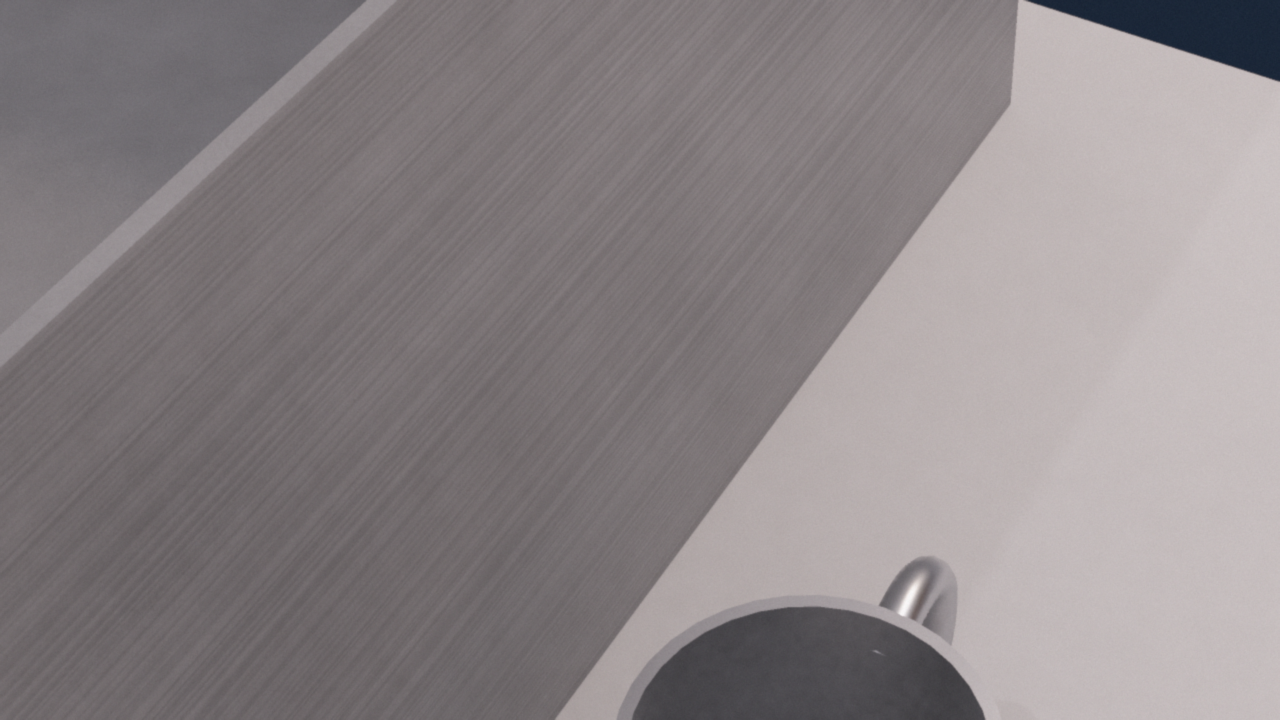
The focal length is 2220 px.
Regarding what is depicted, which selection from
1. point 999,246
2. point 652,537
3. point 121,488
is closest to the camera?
point 121,488

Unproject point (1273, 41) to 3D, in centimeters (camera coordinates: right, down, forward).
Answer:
(23.8, -12.0, 83.2)

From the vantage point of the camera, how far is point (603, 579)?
0.530 meters

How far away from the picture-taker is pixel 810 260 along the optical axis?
58.0cm

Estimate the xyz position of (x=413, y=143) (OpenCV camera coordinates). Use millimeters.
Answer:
(-40, -38, 389)

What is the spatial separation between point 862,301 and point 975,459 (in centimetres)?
6.6

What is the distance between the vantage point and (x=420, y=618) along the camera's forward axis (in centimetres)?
45.3

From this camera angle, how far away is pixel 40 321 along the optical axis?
1.046 feet

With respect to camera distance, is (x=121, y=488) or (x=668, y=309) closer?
(x=121, y=488)

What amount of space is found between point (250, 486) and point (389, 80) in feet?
0.241

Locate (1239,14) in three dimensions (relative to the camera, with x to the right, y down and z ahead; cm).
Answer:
(22.5, -13.0, 83.3)

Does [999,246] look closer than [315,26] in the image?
Yes

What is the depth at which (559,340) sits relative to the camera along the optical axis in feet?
1.528

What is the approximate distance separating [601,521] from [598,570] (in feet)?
0.048

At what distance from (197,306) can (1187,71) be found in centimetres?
42.8

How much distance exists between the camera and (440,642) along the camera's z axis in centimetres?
46.5

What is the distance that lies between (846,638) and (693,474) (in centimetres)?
10.8

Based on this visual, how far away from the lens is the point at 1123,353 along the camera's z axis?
23.96 inches

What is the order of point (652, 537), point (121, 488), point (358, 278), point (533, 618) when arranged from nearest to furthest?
point (121, 488), point (358, 278), point (533, 618), point (652, 537)

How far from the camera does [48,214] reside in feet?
2.204

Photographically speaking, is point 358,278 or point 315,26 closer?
point 358,278

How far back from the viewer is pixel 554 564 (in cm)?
50.2

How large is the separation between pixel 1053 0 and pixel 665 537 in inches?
15.95
